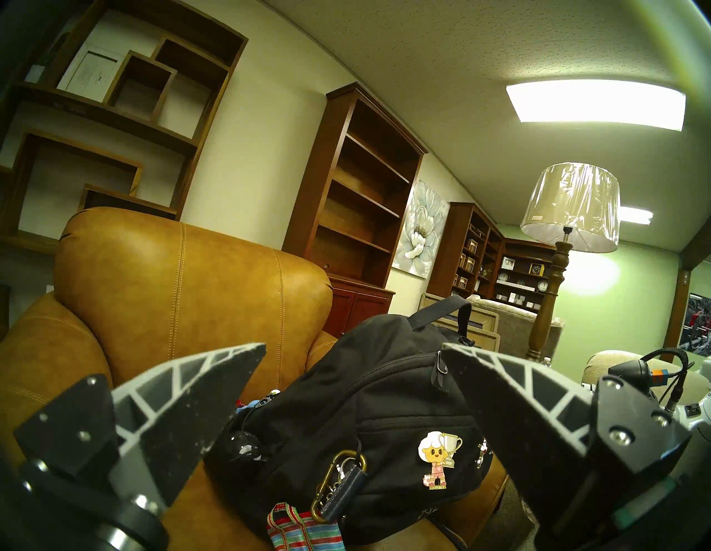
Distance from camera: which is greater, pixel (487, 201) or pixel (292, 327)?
Pixel (487, 201).
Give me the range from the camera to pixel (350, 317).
6.6 feet.
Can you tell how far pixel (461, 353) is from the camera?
0.3 feet.
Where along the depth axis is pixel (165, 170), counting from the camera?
4.5 feet.
